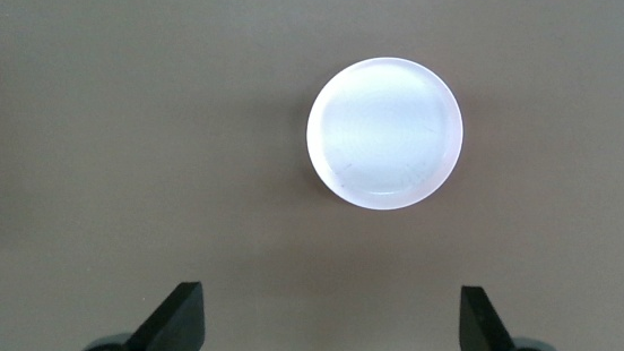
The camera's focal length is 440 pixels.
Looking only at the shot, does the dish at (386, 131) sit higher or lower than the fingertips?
The dish at (386, 131) is higher in the shot.
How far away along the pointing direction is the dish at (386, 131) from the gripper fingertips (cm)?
Close to 37.5 cm.
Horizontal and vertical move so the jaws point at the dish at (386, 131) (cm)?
Adjust 4.1 cm right and 2.2 cm up.
